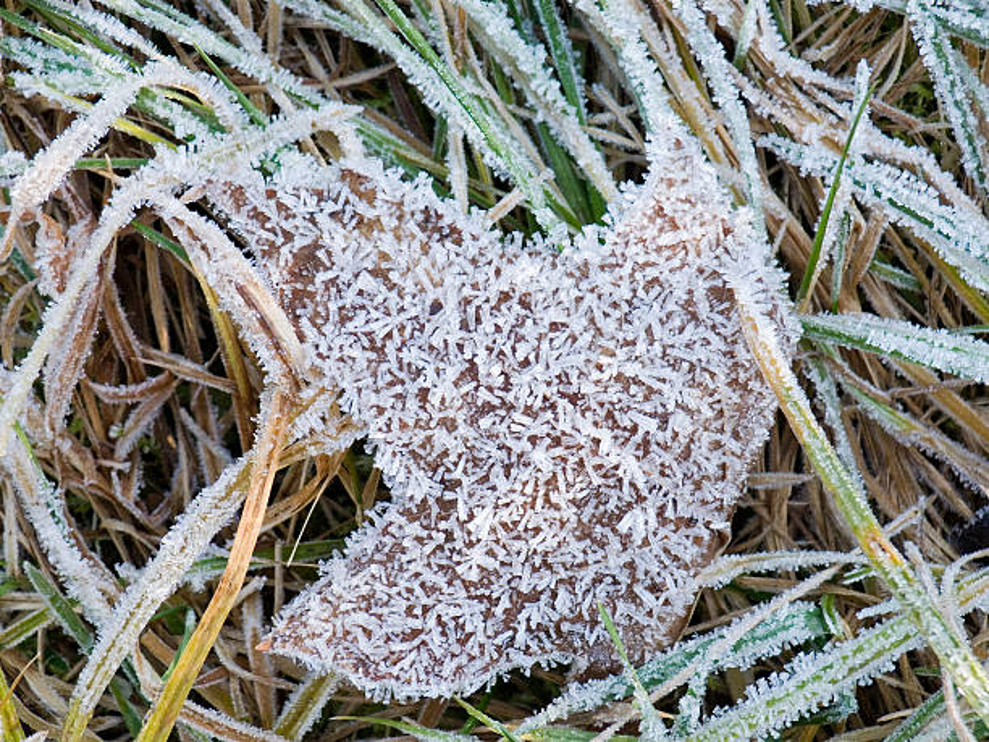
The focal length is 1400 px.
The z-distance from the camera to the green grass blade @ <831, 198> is 15.1 cm.
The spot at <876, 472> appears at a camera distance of 16.6 cm.
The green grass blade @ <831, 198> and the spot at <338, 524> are 6.8 cm apart.
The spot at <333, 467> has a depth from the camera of 15.7 cm.
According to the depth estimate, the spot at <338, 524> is 16.7 cm from the camera.
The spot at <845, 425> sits 16.4 cm from the camera.
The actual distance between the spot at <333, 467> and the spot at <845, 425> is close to 6.0 cm.
